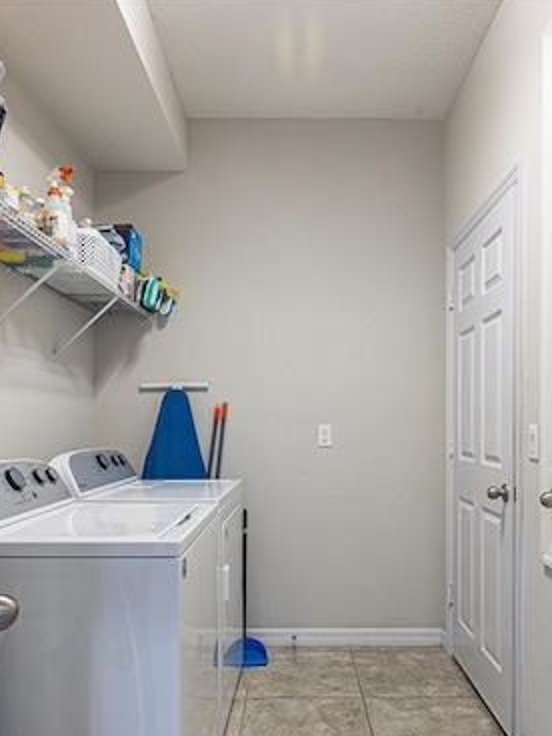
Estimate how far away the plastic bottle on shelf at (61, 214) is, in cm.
185.7
